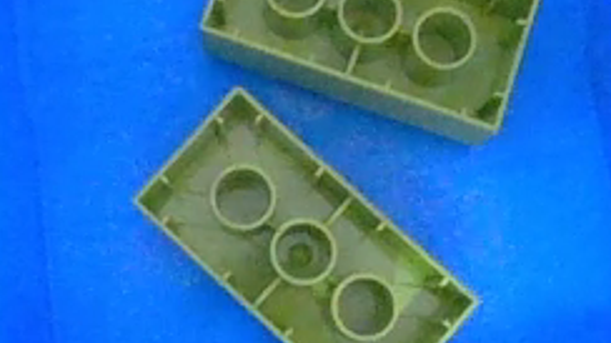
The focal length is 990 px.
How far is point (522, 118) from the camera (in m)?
0.220
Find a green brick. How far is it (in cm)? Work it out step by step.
Position in the image: (254, 206)
Opposite edges: (254, 312), (360, 196)
Span in the image = sqrt((360 - 254)^2 + (312 - 196)^2) = 157 px
True span ≈ 3.1 cm
Distance from the camera = focal length * true span / span in the image = 990 * 3.1 / 157 = 19.5 cm
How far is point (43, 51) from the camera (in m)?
0.222
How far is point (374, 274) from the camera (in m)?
0.191
